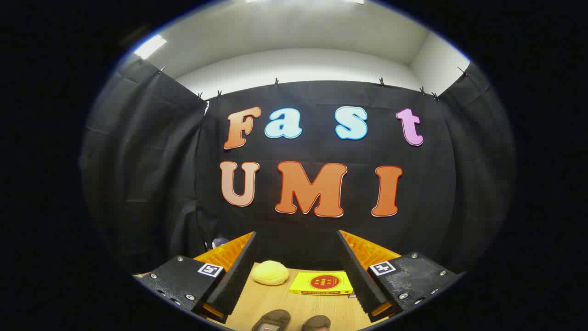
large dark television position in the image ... not in view
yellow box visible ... Y
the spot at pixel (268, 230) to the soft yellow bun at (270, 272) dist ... 13.1in
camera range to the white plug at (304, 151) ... not in the image
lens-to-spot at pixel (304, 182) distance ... 31.8in
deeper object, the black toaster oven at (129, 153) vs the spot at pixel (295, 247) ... not in this picture
